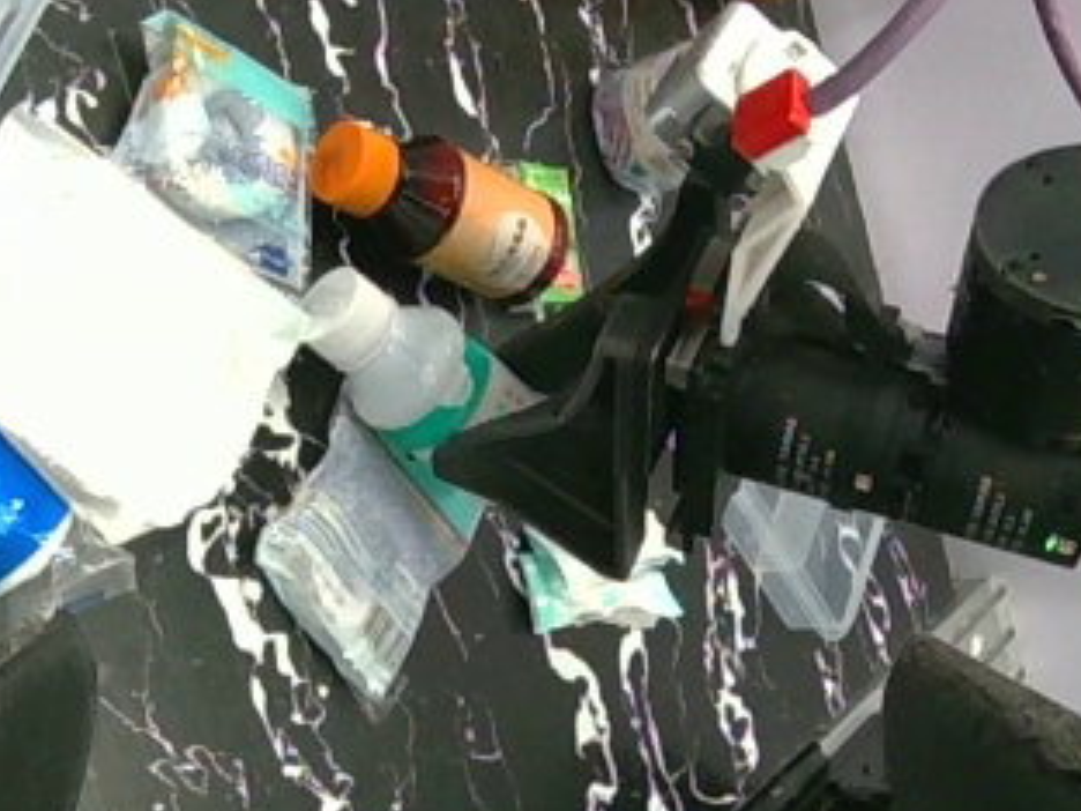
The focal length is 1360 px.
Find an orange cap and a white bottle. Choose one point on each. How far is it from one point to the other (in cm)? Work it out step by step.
Orange cap: at (355, 164), depth ≈ 44.8 cm
White bottle: at (424, 382), depth ≈ 45.8 cm
Difference in the image plane ≈ 7.5 cm
Depth difference = 45.8 - 44.8 = 1.0 cm
Total distance = sqrt(difference in the image plane^2 + depth difference^2) = sqrt(7.5^2 + 1.0^2) = 7.6 cm
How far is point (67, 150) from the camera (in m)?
0.38
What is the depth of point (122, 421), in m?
0.39
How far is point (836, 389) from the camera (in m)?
0.37
